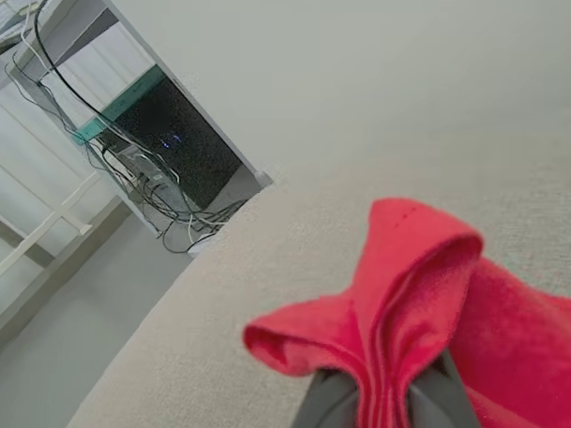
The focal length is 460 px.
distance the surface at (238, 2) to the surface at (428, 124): 37.7 cm.
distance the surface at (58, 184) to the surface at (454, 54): 224.8 cm.
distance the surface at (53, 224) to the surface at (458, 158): 233.3 cm.
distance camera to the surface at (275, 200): 65.9 cm.
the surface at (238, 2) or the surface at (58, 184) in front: The surface at (238, 2).
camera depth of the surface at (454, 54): 65.1 cm.
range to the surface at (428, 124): 76.2 cm.
